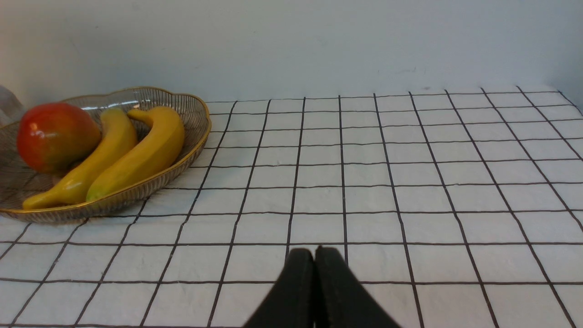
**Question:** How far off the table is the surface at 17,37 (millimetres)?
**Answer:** 102mm

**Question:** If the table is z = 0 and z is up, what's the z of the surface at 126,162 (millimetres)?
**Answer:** 28mm

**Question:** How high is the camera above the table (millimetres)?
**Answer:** 249mm

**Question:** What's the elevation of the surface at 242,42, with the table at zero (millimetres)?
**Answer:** 83mm

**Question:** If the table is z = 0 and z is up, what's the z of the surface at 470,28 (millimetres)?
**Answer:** 86mm

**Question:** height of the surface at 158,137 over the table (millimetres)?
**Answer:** 30mm

